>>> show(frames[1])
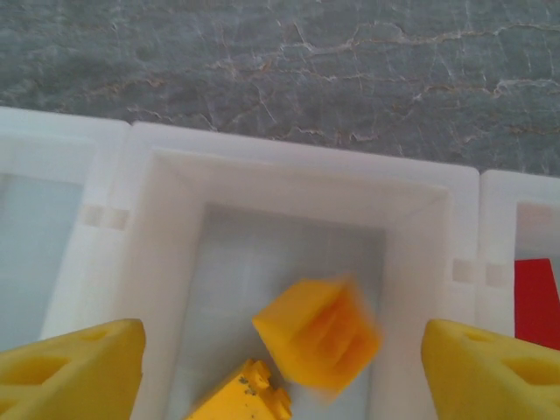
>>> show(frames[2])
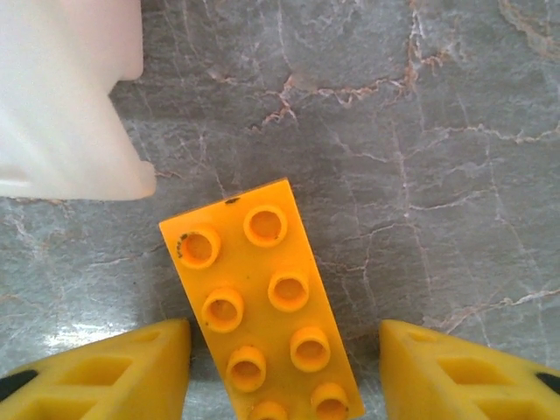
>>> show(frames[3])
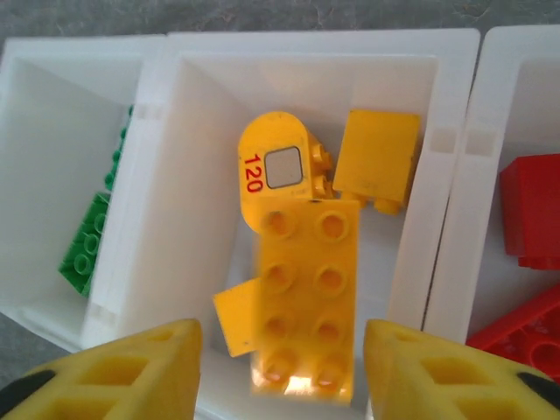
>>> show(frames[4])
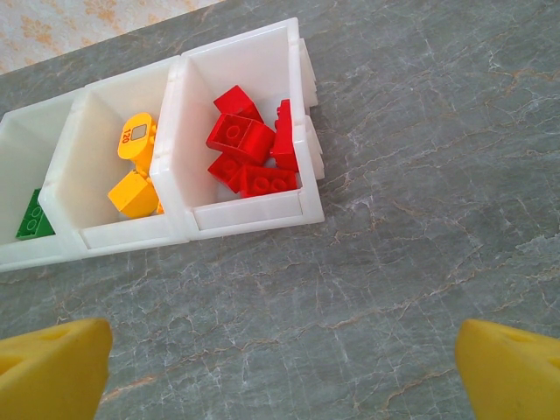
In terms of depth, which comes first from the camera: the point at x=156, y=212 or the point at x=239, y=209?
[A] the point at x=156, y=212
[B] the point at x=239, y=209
B
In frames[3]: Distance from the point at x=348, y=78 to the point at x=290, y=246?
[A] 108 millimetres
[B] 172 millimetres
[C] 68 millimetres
C
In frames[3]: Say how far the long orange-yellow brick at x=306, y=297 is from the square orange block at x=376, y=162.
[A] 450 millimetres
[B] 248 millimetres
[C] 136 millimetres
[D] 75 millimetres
D
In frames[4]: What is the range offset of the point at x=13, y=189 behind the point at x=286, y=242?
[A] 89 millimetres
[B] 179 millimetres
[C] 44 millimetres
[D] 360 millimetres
A
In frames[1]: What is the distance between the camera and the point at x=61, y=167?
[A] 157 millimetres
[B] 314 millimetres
A
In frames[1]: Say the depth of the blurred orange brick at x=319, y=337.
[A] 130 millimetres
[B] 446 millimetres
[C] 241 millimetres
A
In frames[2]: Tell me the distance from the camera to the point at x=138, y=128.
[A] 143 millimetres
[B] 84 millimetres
B
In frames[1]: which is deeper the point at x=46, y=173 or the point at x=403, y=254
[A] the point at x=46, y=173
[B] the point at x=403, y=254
A
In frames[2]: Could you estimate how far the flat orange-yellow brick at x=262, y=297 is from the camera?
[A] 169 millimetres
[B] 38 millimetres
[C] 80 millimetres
C
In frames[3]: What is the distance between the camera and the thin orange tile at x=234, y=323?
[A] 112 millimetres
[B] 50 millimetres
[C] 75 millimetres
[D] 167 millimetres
D
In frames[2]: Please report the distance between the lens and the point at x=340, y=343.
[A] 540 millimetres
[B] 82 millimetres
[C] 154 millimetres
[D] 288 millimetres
B
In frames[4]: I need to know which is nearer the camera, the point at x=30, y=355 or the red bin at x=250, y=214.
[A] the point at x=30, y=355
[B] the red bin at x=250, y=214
A
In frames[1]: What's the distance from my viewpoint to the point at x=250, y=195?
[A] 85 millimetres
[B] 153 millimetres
B
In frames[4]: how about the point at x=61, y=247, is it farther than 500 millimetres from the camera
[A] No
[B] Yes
A
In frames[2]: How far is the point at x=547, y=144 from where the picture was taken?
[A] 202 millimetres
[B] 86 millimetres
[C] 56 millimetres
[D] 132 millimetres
B
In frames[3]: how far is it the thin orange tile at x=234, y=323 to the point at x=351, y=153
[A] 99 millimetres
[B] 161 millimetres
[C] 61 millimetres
A
